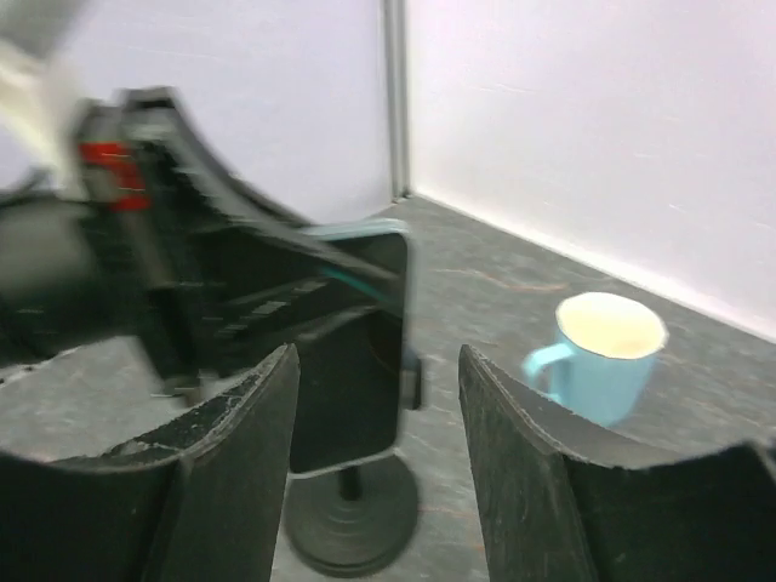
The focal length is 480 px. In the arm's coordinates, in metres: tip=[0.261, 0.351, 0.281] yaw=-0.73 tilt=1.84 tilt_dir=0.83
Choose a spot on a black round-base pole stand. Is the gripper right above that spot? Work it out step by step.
Black round-base pole stand: pixel (352, 518)
Going straight down, the gripper lands: below the image
Gap right in the image: about -0.036 m
Gap up in the image: about 0.095 m
Image right, in the arm's axes = (cos(yaw), sin(yaw)) = (cos(-0.73), sin(-0.73)) = (0.745, -0.667)
Image up, in the arm's axes = (-sin(yaw), cos(yaw)) = (0.667, 0.745)
Move = gap right * image right + gap up * image up = -0.036 * (0.745, -0.667) + 0.095 * (0.667, 0.745) = (0.037, 0.095) m
Target = tip + move = (0.261, 0.351) + (0.037, 0.095) = (0.298, 0.446) m
Distance to move = sqrt(0.037^2 + 0.095^2) = 0.102 m
Lined up (within 0.02 m)? 0.102 >= 0.02, so no
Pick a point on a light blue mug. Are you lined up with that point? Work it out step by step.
Light blue mug: pixel (610, 336)
Going straight down, the gripper lands: below the image
Gap right in the image: about 0.193 m
Gap up in the image: about 0.209 m
Image right, in the arm's axes = (cos(yaw), sin(yaw)) = (cos(-0.73), sin(-0.73)) = (0.745, -0.667)
Image up, in the arm's axes = (-sin(yaw), cos(yaw)) = (0.667, 0.745)
Move = gap right * image right + gap up * image up = 0.193 * (0.745, -0.667) + 0.209 * (0.667, 0.745) = (0.283, 0.027) m
Target = tip + move = (0.261, 0.351) + (0.283, 0.027) = (0.544, 0.378) m
Distance to move = sqrt(0.283^2 + 0.027^2) = 0.284 m
Lined up (within 0.02 m)? 0.284 >= 0.02, so no
